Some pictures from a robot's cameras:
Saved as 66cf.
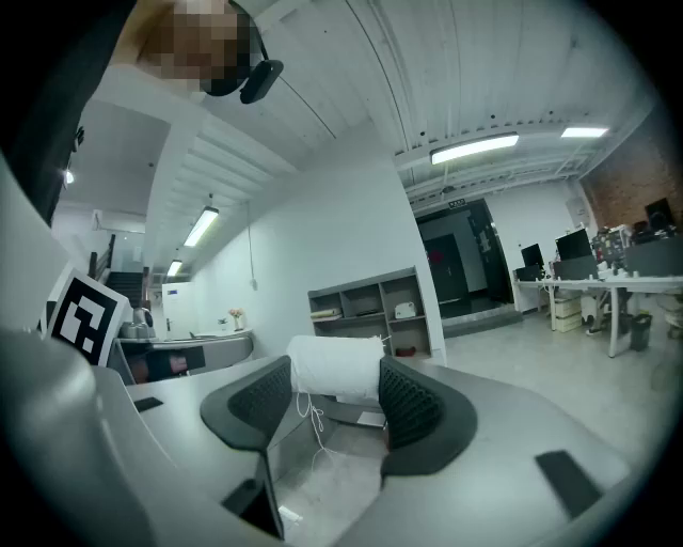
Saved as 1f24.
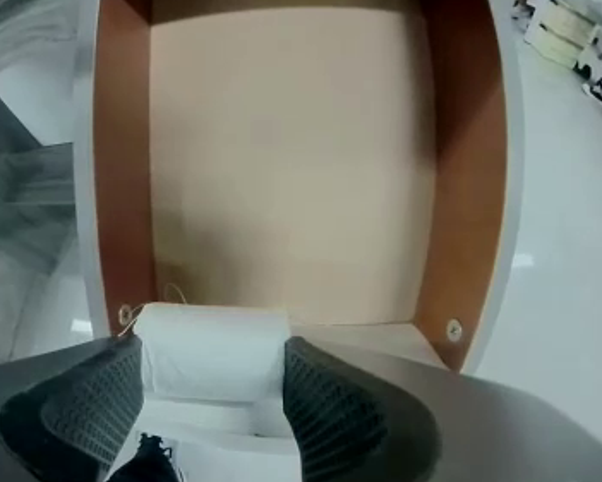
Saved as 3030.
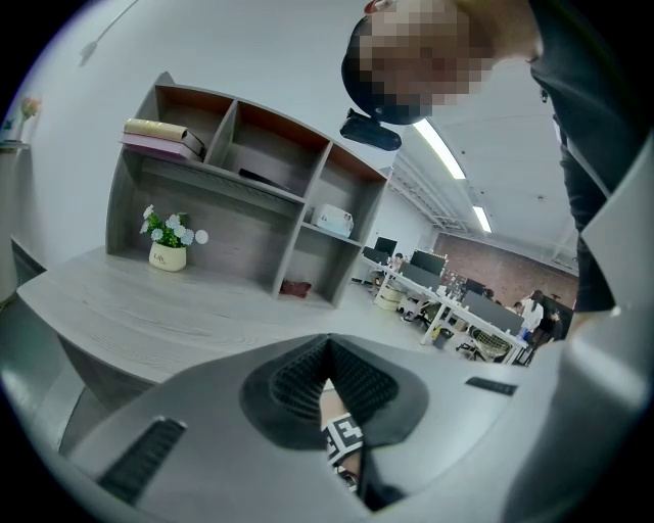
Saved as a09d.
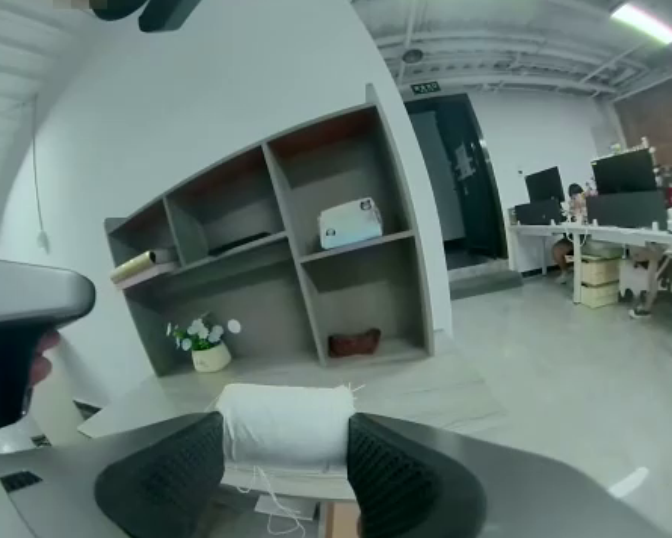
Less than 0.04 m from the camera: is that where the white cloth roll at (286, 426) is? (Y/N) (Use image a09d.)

N

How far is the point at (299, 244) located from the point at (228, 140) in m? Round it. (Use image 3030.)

0.4

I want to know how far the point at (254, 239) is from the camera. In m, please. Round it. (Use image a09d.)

0.5

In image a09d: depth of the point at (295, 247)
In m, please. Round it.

0.5

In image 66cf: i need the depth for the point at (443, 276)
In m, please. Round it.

3.5

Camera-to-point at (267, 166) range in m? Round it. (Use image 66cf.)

1.6

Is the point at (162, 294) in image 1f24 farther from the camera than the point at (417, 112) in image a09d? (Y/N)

N

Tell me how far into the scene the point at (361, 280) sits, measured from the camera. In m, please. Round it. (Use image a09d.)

0.6

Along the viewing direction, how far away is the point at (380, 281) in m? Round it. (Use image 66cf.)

1.0

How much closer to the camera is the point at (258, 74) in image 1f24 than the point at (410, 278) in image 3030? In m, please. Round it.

2.3

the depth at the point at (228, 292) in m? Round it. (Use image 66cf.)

2.2

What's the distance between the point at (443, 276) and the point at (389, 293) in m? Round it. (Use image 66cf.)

3.3

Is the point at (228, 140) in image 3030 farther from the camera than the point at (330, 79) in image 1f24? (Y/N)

Y

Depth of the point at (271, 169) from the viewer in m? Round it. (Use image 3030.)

0.5

